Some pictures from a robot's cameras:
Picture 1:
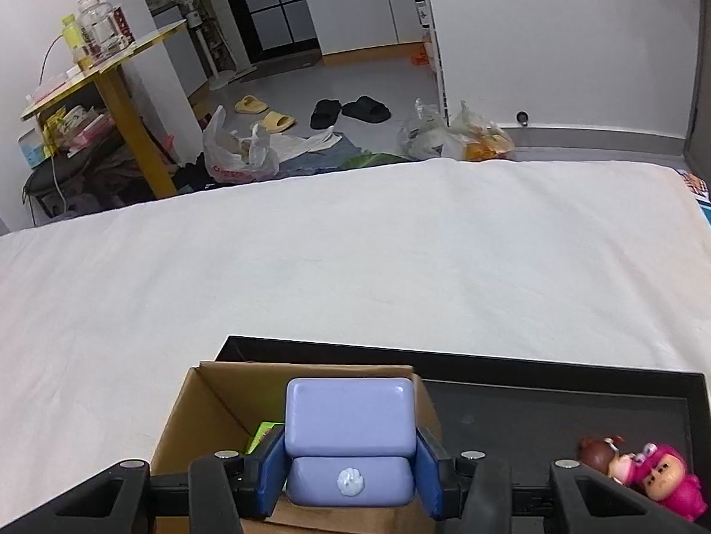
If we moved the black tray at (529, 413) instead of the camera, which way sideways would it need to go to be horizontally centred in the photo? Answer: left
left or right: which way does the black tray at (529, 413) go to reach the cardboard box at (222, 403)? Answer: left
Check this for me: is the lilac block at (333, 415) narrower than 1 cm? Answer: no
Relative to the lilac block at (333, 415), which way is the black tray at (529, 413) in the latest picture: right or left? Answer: right
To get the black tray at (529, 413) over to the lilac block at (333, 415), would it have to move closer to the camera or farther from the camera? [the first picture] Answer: closer
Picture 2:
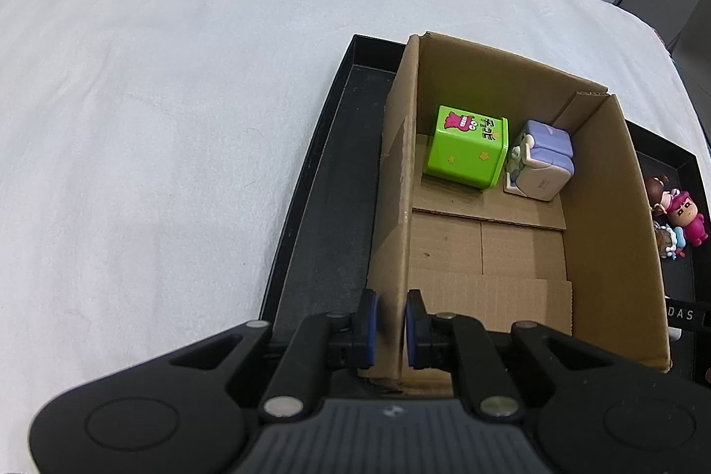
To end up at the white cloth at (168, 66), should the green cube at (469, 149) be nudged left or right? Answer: left
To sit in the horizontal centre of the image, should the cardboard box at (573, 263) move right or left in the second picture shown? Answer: left
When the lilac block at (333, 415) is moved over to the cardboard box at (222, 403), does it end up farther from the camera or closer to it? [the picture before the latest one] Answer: farther
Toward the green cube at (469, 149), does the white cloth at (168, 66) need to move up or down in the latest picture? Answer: down
